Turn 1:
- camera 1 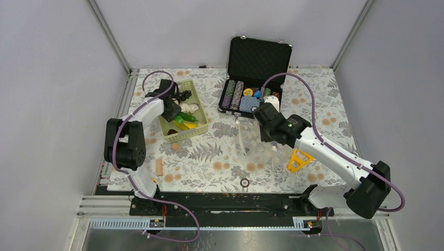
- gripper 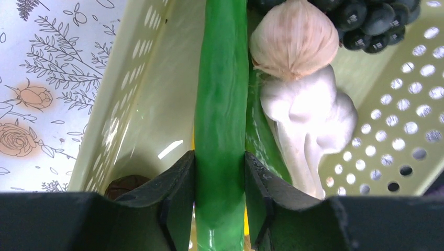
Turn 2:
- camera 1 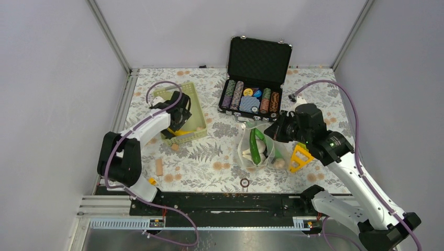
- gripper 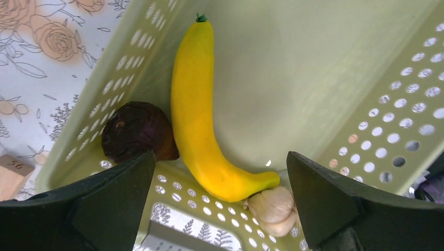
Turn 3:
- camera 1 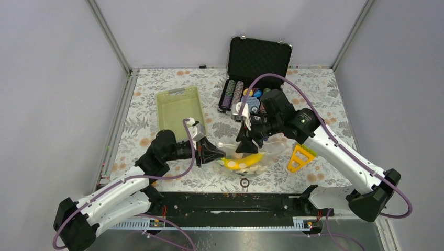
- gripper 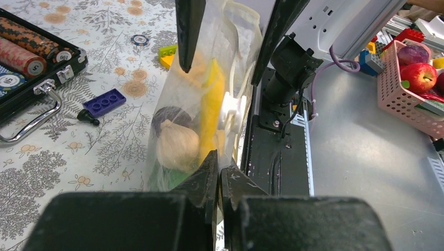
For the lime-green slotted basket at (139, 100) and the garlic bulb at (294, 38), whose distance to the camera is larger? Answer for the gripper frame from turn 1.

The lime-green slotted basket

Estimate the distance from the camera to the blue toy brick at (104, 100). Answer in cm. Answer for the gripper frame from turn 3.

40 centimeters

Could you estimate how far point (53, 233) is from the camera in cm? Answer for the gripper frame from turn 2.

6 centimeters

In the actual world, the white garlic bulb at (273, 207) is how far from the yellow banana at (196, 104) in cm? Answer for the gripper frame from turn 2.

11 centimeters

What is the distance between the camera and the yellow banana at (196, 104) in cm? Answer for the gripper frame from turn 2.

16 centimeters

